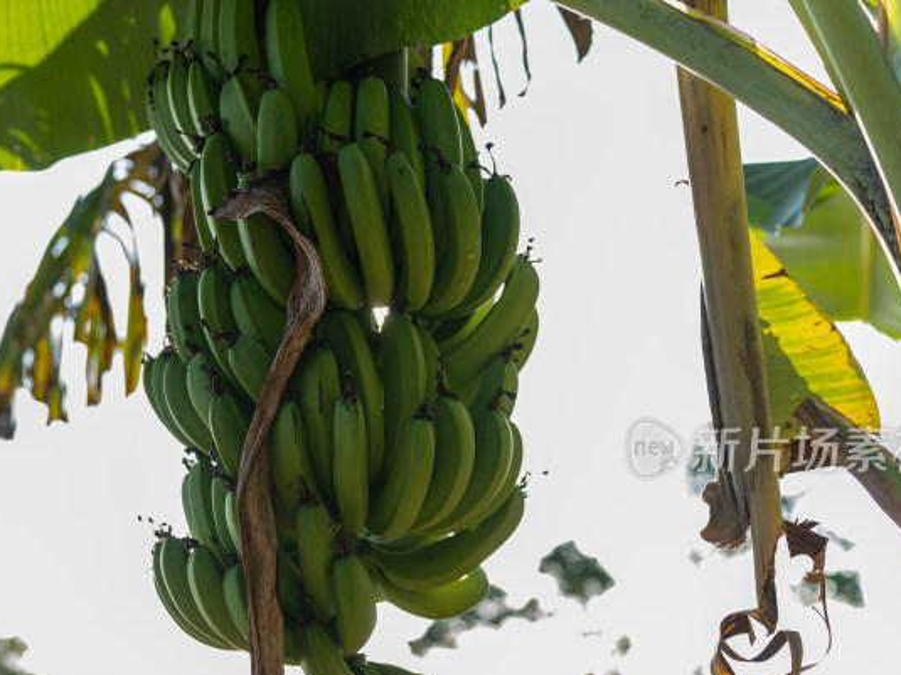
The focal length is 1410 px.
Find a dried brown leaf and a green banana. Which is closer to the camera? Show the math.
Dried brown leaf: pixel (265, 499), depth ≈ 112.1 cm
Green banana: pixel (437, 148), depth ≈ 129.3 cm
Depths: 112.1 < 129.3
Closer to the camera: dried brown leaf
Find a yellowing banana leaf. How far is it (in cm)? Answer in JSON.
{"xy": [804, 350], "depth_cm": 151.6}
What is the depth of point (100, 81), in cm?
169.0
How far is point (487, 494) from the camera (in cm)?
124.7
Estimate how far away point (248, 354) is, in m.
1.216
